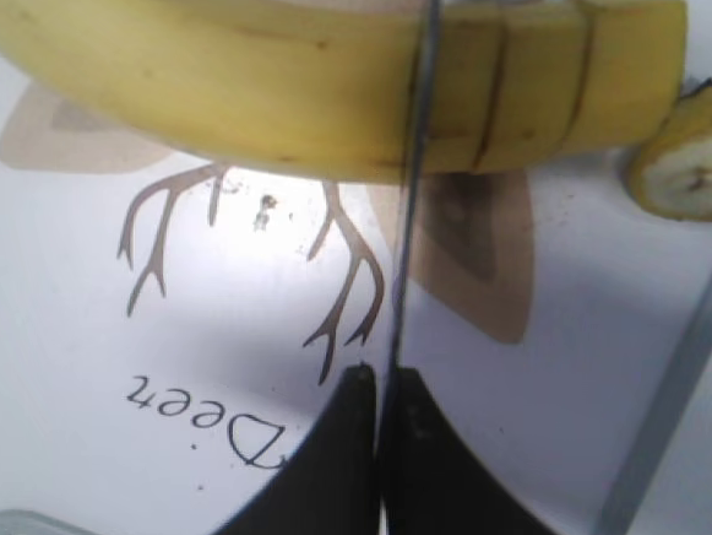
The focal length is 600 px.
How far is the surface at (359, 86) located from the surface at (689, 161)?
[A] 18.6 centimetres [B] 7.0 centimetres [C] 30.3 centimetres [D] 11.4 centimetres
B
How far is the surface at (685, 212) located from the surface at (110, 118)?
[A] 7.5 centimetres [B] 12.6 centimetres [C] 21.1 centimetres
B
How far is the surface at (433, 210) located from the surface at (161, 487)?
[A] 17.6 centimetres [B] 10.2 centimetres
B
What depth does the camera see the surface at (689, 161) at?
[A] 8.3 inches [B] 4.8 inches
B
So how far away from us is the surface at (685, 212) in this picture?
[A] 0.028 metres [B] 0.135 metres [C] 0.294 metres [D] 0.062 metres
B
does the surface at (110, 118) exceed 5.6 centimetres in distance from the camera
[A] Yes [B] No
A
